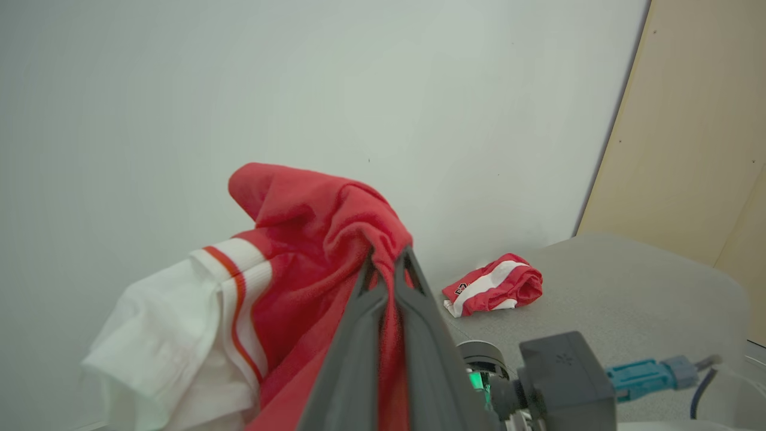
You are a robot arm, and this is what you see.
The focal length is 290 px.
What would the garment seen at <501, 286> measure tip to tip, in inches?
~7.7 in.
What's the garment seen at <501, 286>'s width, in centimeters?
~9.6 cm.
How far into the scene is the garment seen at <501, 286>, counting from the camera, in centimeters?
~58.8 cm.
